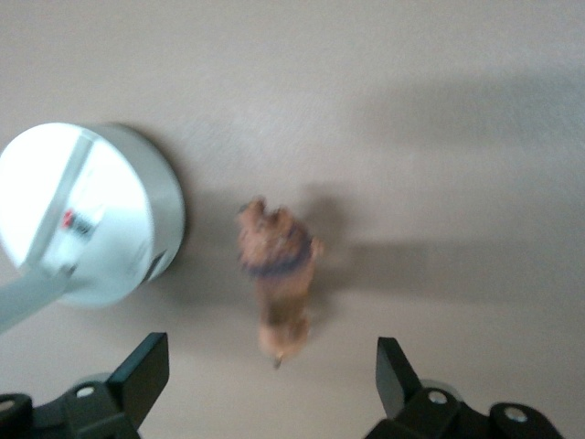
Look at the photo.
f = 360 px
From pixel (320, 232), how far is the lion statue near (279, 275)?

Just about 65 mm.

What's the difference between how far pixel (538, 219) is and how far the lion statue near (279, 275) is from the camera?

Something like 29 mm.

Which object lies further away from the lens, pixel (102, 392) or the white round disc near (87, 210)?

The farther one is the white round disc near (87, 210).

Farther one, pixel (483, 261) or pixel (367, 405)?

Pixel (367, 405) is further away.

Could you estimate how far pixel (228, 349) is from the camera?

Roughly 259 mm.

Work out how far pixel (242, 311) is from the camera's viewpoint.

248 mm.

What's the depth to pixel (320, 232)?

221 mm, roughly.

